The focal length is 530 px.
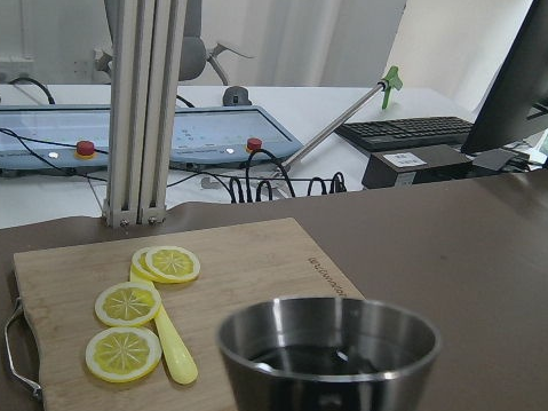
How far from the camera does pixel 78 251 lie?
54.8 centimetres

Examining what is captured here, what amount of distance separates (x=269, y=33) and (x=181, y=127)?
1.876 meters

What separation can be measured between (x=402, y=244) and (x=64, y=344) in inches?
17.64

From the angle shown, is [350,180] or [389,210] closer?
[389,210]

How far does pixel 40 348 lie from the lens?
0.434m

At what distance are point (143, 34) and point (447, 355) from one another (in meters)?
0.443

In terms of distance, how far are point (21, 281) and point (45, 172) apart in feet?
1.374

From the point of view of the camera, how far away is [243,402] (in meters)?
0.209

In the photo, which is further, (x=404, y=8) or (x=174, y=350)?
(x=404, y=8)

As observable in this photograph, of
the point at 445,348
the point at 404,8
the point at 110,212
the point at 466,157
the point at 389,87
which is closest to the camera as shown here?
the point at 445,348

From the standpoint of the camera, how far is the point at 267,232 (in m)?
0.648

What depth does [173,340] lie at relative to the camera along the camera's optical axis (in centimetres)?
45.8

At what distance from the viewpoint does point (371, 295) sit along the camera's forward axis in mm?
608

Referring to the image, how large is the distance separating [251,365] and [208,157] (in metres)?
0.816

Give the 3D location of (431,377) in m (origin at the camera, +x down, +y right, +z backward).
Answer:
(0.169, 0.155, -0.516)

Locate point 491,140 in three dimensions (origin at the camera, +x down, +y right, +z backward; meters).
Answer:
(-0.121, 0.404, -0.995)

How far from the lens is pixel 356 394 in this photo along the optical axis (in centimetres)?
18.9

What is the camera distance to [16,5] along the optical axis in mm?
2191

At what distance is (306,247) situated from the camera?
63.6cm

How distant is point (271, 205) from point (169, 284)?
0.244 meters

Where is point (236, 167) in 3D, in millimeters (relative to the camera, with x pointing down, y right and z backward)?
(-72, -72, -1024)

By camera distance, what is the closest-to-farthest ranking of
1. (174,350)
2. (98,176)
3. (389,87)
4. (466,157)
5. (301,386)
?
(301,386), (174,350), (98,176), (466,157), (389,87)

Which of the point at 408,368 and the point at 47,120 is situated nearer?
the point at 408,368
